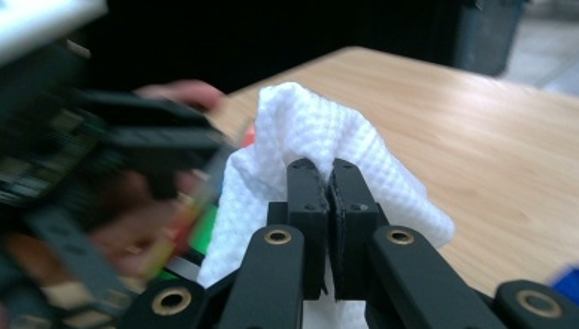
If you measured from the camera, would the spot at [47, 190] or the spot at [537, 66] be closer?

The spot at [47, 190].

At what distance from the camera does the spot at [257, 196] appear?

Approximately 0.114 m.

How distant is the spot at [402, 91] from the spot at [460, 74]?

Approximately 0.106 m.

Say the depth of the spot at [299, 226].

Approximately 0.077 m.

